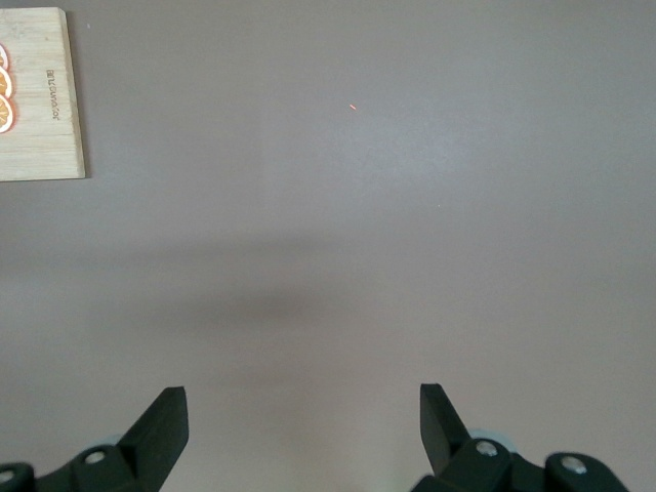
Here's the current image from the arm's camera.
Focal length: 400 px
### Does the camera see the surface at column 497, row 461 at a greater distance than the surface at column 244, row 179?
No

### What's the distance between the surface at column 22, row 321 and the surface at column 497, row 461? Use millimetres.
Roughly 775 millimetres

### Camera distance of the surface at column 336, row 150? Use millimetres.
Roughly 595 millimetres

### Seen from the camera, which is farther off, the surface at column 300, row 409 or the surface at column 128, row 435?
The surface at column 300, row 409

### Distance between the surface at column 128, row 435 and the surface at column 244, row 179 please
Use millimetres.
Roughly 516 millimetres

